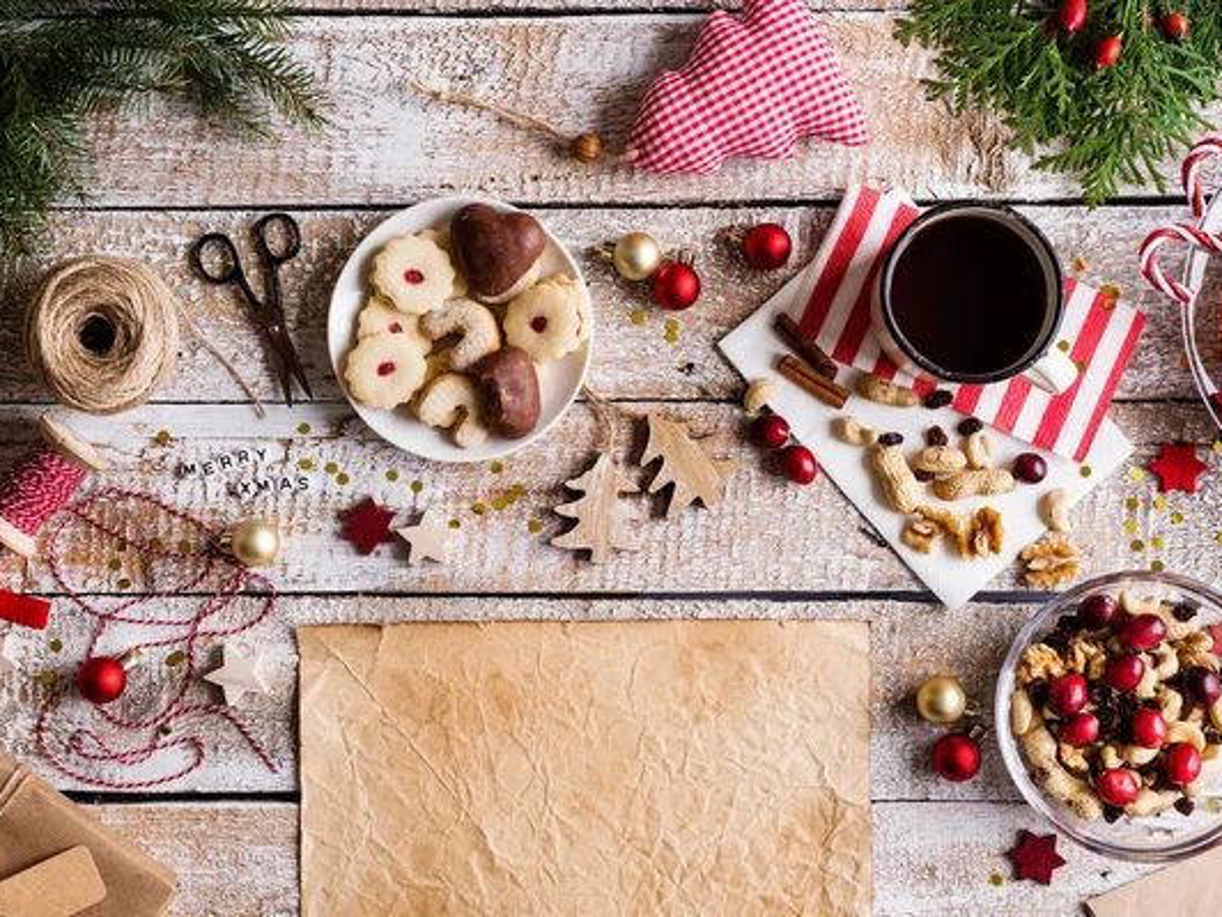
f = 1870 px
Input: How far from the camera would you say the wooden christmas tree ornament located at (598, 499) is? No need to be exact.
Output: 932 mm
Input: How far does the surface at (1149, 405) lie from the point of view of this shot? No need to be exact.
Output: 942 mm
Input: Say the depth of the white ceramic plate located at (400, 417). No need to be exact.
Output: 912 mm
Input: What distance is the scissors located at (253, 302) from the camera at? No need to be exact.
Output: 926 mm
